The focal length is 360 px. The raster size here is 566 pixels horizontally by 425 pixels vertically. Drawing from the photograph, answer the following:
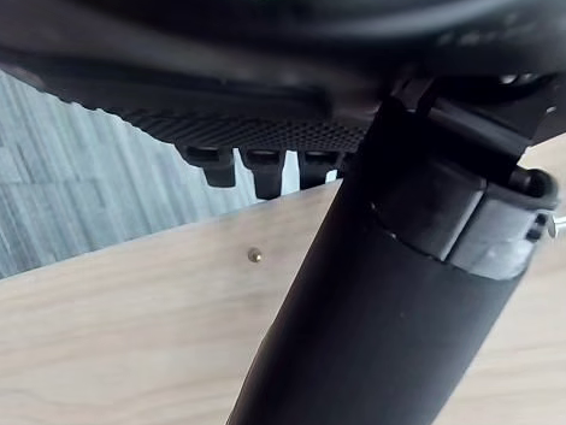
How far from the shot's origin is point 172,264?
0.22m

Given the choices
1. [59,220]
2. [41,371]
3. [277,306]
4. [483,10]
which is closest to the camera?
[483,10]

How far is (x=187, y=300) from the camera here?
0.21m

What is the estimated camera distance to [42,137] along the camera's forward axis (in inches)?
34.50

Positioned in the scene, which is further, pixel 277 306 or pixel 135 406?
pixel 135 406

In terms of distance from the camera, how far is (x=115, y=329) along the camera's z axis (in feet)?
0.75

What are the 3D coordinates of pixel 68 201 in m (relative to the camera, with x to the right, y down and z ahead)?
(-0.481, -0.018, 0.877)

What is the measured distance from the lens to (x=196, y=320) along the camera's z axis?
0.21 metres

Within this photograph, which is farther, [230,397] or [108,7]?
[230,397]

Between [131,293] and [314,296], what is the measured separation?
204mm

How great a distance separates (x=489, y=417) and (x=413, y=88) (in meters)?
0.16

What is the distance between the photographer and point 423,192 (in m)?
0.04

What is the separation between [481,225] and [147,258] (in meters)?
0.21

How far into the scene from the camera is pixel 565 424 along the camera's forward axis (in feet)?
0.42

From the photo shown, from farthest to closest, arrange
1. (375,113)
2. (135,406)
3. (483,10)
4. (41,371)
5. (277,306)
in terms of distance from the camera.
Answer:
(41,371) > (135,406) > (277,306) > (375,113) > (483,10)

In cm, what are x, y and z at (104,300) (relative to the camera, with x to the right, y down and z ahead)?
(-11.2, 5.6, 23.4)

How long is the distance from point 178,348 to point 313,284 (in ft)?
0.61

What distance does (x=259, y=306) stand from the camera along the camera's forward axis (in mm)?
191

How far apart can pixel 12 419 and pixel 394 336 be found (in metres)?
0.33

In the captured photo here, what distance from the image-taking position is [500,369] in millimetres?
142

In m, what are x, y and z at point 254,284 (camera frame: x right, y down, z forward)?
(-0.016, 0.039, 0.193)

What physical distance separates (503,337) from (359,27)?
153mm

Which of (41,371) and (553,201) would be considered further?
(41,371)
